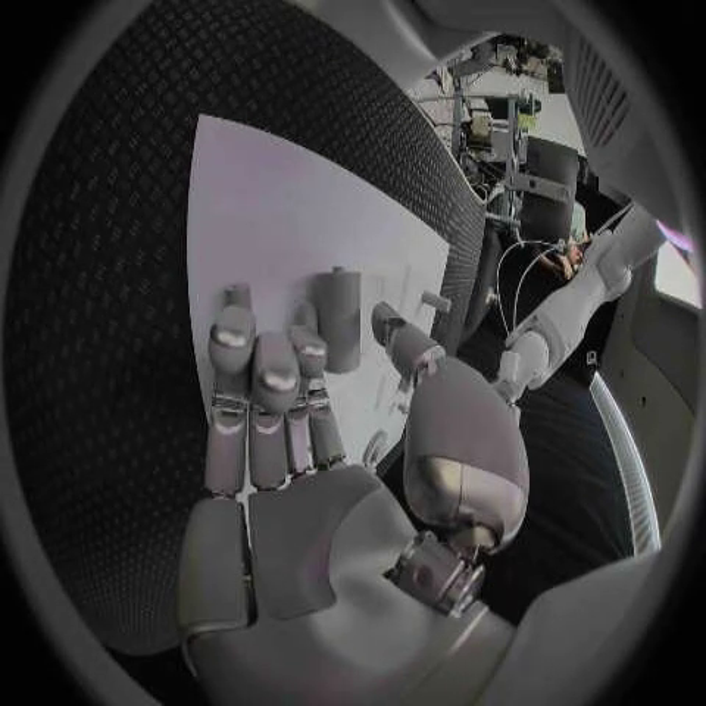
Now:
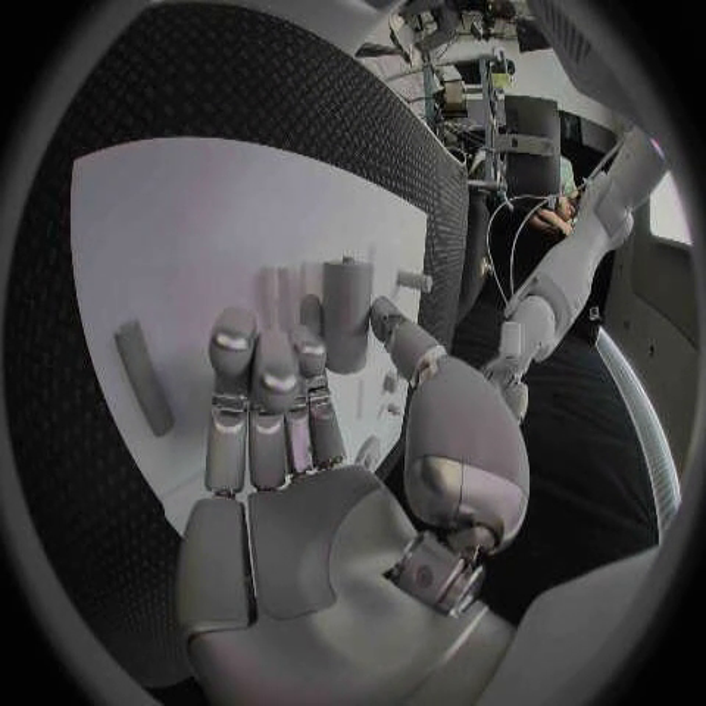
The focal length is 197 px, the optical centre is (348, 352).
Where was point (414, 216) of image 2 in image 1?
[438, 245]
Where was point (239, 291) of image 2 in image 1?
[314, 282]
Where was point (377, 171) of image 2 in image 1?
[416, 204]
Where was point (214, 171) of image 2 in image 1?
[310, 180]
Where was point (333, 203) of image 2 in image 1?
[384, 227]
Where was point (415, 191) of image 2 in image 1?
[441, 223]
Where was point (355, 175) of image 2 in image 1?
[401, 206]
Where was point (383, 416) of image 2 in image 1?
[391, 414]
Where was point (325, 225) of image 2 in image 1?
[377, 244]
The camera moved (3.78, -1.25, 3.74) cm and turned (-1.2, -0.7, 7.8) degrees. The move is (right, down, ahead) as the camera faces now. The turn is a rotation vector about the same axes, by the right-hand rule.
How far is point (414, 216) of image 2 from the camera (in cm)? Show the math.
Same point in image 1: (438, 245)
Lens distortion: too large to triangulate
Estimated depth: about 25.3 cm
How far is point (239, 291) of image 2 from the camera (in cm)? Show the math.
Same point in image 1: (314, 282)
Lens distortion: too large to triangulate
Estimated depth: about 11.0 cm
